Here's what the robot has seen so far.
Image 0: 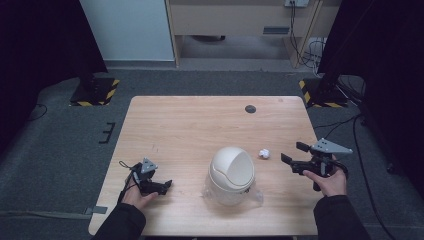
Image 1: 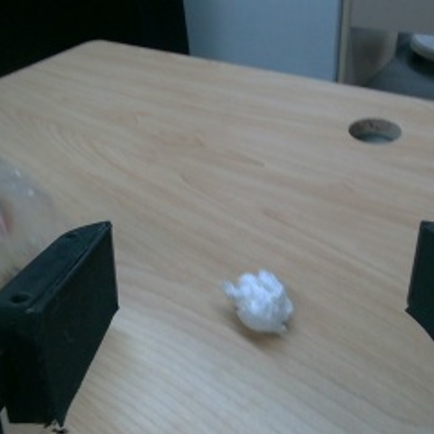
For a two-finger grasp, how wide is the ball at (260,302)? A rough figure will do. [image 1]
0.03 metres

